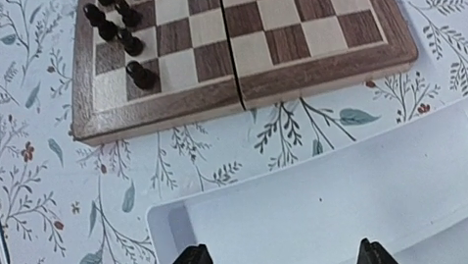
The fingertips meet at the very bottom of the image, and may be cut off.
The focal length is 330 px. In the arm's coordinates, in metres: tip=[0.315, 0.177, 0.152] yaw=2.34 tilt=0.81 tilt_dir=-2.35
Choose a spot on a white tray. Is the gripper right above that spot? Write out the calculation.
White tray: at (431, 188)
Going straight down, the gripper lands at: (287, 232)
Offset right in the picture ≈ 0.113 m
Offset up in the picture ≈ 0.024 m
Picture right, in the arm's axes = (cos(yaw), sin(yaw)) = (cos(2.34), sin(2.34)) = (-0.696, 0.718)
Picture up, in the arm's axes = (-sin(yaw), cos(yaw)) = (-0.718, -0.696)
Move = offset right · picture right + offset up · picture up = 0.113 · (-0.696, 0.718) + 0.024 · (-0.718, -0.696) = (-0.096, 0.064) m
Goal = tip + move = (0.315, 0.177) + (-0.096, 0.064) = (0.219, 0.241) m
Length of the move = √((-0.096)² + 0.064²) = 0.115 m
Lined up (within 0.02 m)? 0.115 ≥ 0.02, so no
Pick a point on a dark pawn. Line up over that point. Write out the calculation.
Dark pawn: at (144, 79)
Going straight down, the gripper lands at: (287, 232)
Offset right in the picture ≈ -0.104 m
Offset up in the picture ≈ 0.111 m
Picture right, in the arm's axes = (cos(yaw), sin(yaw)) = (cos(2.34), sin(2.34)) = (-0.696, 0.718)
Picture up, in the arm's axes = (-sin(yaw), cos(yaw)) = (-0.718, -0.696)
Move = offset right · picture right + offset up · picture up = -0.104 · (-0.696, 0.718) + 0.111 · (-0.718, -0.696) = (-0.007, -0.152) m
Goal = tip + move = (0.315, 0.177) + (-0.007, -0.152) = (0.308, 0.025) m
Length of the move = √((-0.007)² + (-0.152)²) = 0.152 m
Lined up already (within 0.02 m)? 0.152 ≥ 0.02, so no
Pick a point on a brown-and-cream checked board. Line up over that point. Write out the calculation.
Brown-and-cream checked board: at (268, 7)
Going straight down, the gripper lands at: (287, 232)
Offset right in the picture ≈ -0.009 m
Offset up in the picture ≈ 0.173 m
Picture right, in the arm's axes = (cos(yaw), sin(yaw)) = (cos(2.34), sin(2.34)) = (-0.696, 0.718)
Picture up, in the arm's axes = (-sin(yaw), cos(yaw)) = (-0.718, -0.696)
Move = offset right · picture right + offset up · picture up = -0.009 · (-0.696, 0.718) + 0.173 · (-0.718, -0.696) = (-0.118, -0.127) m
Goal = tip + move = (0.315, 0.177) + (-0.118, -0.127) = (0.197, 0.050) m
Length of the move = √((-0.118)² + (-0.127)²) = 0.173 m
Lined up already (within 0.02 m)? 0.173 ≥ 0.02, so no
